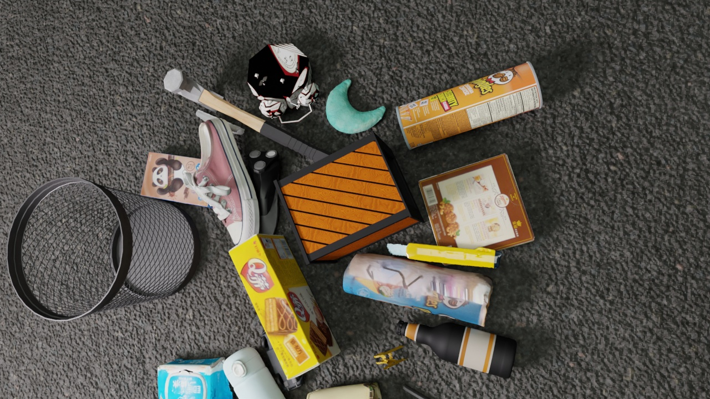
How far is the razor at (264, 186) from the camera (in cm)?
91.1
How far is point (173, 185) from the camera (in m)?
0.952
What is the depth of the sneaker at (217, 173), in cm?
88.9
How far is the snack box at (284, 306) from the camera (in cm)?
84.7
